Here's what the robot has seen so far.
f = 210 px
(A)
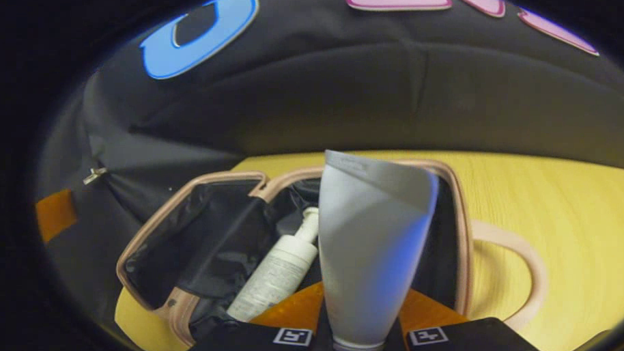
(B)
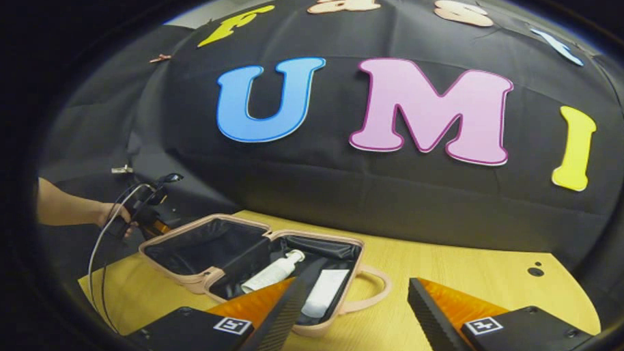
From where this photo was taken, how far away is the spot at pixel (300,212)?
62.2 centimeters.
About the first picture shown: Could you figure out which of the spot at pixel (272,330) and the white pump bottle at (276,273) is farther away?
The white pump bottle at (276,273) is further away.
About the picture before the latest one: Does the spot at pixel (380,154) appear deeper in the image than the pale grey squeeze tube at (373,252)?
Yes
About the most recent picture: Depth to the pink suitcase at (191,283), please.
That's 28.2 centimeters.
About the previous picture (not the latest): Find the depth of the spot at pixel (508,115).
19.0 centimeters or so.
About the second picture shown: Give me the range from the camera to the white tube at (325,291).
The camera is 30.3 centimeters from the white tube at (325,291).
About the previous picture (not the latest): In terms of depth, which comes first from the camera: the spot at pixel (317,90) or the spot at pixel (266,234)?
Pretty sure it's the spot at pixel (266,234).
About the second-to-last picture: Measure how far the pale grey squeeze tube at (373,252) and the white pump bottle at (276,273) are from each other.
It comes to 14.3 centimeters.
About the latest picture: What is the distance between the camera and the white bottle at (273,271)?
Depth: 35.7 centimeters.
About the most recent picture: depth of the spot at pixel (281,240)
It's 48.9 centimeters away.
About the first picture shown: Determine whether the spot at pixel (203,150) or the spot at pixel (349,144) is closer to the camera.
Should be the spot at pixel (349,144).
